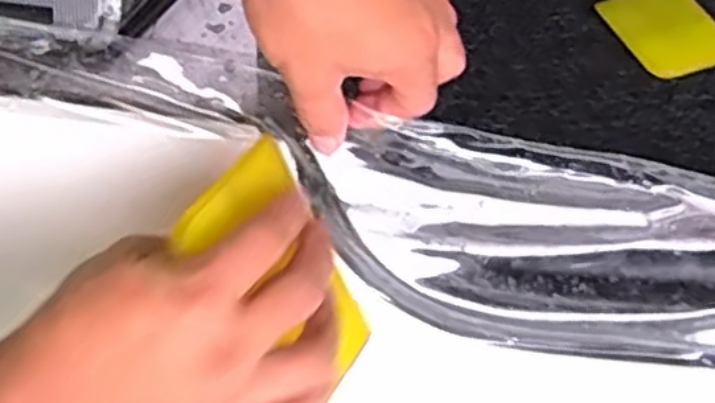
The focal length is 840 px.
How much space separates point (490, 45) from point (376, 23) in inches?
8.93

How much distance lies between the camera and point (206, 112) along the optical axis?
1.331ft

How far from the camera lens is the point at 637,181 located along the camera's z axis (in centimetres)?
43.9

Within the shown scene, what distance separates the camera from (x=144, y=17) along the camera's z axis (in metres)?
0.40

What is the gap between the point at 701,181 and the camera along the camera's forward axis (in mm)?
453

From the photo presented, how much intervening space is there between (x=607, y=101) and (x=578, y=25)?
6.7 centimetres

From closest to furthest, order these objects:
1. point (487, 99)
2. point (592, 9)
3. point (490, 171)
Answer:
point (490, 171) < point (487, 99) < point (592, 9)

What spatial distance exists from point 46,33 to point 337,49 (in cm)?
15.6

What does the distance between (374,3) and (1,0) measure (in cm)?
19.5

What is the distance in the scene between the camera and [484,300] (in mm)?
448

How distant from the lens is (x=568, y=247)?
17.62 inches

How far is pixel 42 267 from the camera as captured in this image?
442 millimetres

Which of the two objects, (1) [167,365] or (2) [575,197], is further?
(2) [575,197]

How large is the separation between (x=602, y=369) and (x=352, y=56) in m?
0.31

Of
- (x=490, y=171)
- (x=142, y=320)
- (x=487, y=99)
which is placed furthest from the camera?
(x=487, y=99)

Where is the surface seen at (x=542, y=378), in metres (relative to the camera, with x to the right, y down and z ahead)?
(0.110, 0.105, 0.523)

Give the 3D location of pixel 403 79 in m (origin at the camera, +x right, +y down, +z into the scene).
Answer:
(0.020, -0.052, 0.359)

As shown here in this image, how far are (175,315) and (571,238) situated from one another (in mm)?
227

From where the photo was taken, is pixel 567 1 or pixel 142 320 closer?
pixel 142 320

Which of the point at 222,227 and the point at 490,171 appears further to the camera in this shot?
the point at 490,171

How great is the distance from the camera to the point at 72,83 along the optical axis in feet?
1.33

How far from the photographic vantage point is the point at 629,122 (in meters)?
0.52

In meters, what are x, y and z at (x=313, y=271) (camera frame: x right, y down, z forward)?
(-0.018, 0.029, 0.350)
